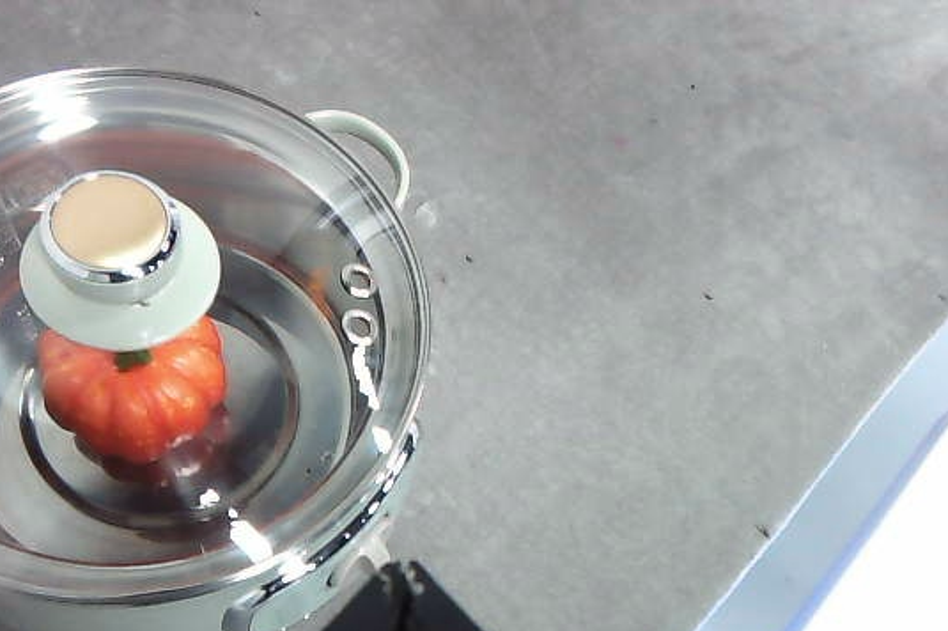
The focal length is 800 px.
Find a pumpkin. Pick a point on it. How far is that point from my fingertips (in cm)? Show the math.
Where the fingertips would meet: pixel (400, 588), depth ≈ 13.3 cm
Pumpkin: pixel (130, 403), depth ≈ 35.2 cm
Forward = object depth - fingertip depth = 35.2 - 13.3 = 21.9 cm
Right of the fingertips ≈ -11.8 cm
Down from the fingertips ≈ -3.7 cm
Distance = √(forward² + right² + down²) = √(21.9² + (-11.8)² + (-3.7)²) = 25.2 cm
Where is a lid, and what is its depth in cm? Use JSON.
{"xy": [188, 178], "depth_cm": 37.9}
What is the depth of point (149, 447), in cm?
36.5
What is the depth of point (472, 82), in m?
0.589
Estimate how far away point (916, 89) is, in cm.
65.2
